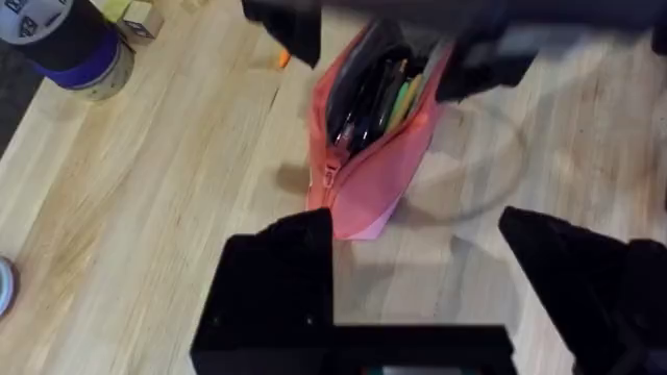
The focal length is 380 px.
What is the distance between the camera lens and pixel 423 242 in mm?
376

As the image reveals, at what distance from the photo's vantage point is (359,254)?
0.380 metres

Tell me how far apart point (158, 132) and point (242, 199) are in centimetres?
13.8

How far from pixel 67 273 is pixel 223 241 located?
0.591 ft

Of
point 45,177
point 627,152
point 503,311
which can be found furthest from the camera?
point 45,177

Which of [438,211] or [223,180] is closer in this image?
[438,211]

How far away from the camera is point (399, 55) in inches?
15.68

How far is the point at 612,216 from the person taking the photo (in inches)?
14.17

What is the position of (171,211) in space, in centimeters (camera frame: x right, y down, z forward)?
(-17.6, 2.3, 42.0)

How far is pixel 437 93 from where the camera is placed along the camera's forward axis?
0.295 metres

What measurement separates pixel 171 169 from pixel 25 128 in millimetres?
215

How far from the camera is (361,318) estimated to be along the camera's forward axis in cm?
36.4

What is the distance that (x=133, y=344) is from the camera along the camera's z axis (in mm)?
385

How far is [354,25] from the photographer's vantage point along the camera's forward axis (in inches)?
17.88

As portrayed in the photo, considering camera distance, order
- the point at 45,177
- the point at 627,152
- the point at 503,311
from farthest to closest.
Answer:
1. the point at 45,177
2. the point at 627,152
3. the point at 503,311

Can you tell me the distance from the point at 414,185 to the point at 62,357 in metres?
0.405

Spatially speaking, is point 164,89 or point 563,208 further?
point 164,89

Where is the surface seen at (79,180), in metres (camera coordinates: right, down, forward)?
(-0.295, -0.013, 0.447)

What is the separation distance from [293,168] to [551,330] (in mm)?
292

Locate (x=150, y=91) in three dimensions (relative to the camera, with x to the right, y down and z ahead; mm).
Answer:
(-222, -124, 468)

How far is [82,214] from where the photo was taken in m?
0.435

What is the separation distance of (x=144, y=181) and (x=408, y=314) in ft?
1.059

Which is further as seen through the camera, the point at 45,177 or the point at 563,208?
the point at 45,177
